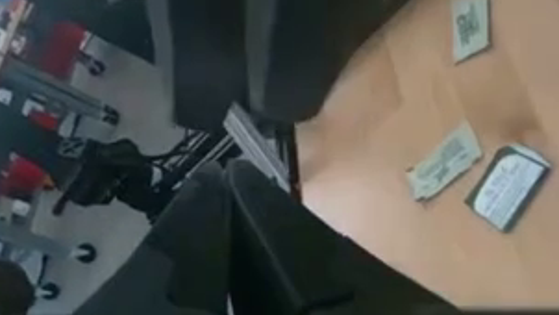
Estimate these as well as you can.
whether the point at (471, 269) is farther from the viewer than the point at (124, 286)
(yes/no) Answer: Yes
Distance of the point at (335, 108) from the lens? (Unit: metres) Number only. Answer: 0.625
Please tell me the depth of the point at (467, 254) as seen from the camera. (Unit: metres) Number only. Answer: 0.431
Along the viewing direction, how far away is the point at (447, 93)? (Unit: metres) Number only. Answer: 0.503
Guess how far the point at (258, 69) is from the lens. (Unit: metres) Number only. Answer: 0.101
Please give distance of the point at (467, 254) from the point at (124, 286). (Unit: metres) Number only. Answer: 0.395
